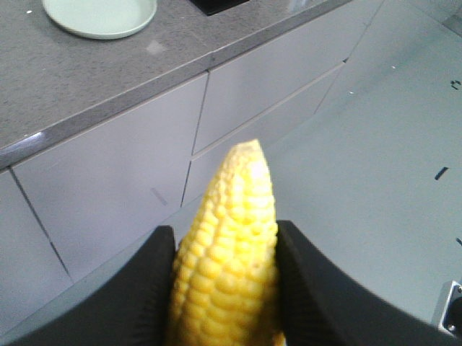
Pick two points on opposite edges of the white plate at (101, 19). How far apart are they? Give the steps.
True size ≈ 16.7 cm
Edges: (53, 19), (151, 19)
Size in the image = 151 − 53 = 98 px
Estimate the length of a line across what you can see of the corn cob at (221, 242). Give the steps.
True size ≈ 2.8 cm
Edges: (181, 242), (275, 242)
Size in the image = 275 − 181 = 94 px
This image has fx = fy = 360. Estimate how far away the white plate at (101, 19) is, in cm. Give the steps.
Depth = focal length × true size / size in the image = 360 × 16.7 / 98 = 61.3 cm
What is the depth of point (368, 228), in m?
1.560
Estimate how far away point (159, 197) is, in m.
1.061
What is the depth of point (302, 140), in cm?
177.3
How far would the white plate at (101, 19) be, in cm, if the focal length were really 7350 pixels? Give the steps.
Depth = focal length × true size / size in the image = 7350 × 16.7 / 98 = 1252.5 cm
